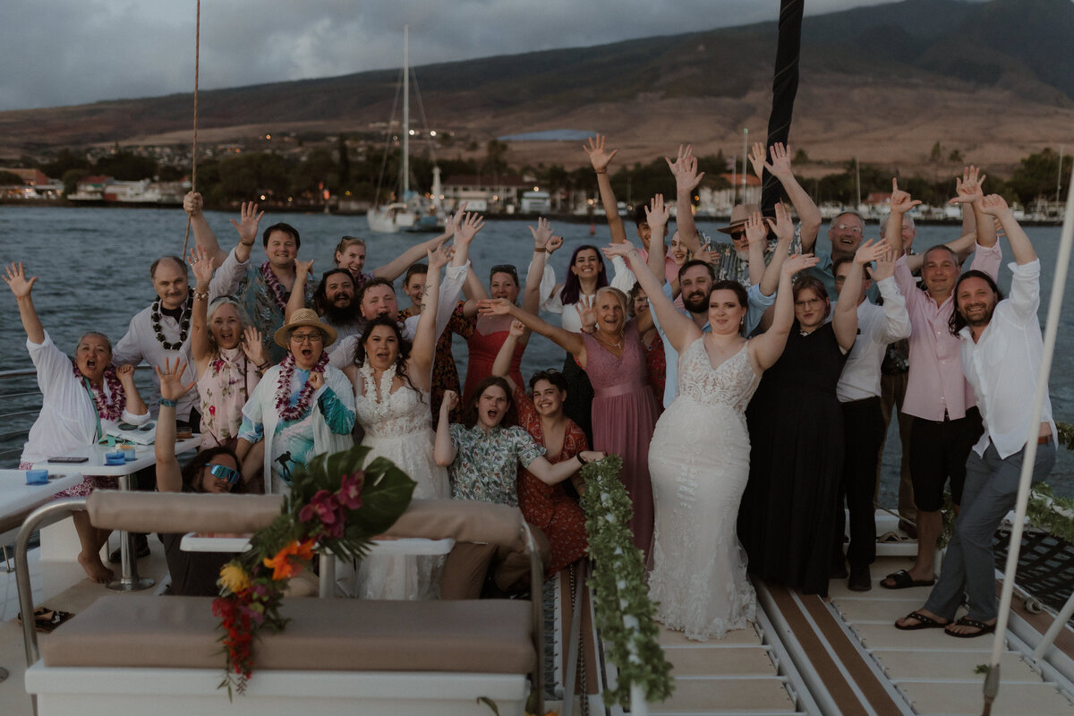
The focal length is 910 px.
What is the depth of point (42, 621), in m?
4.492
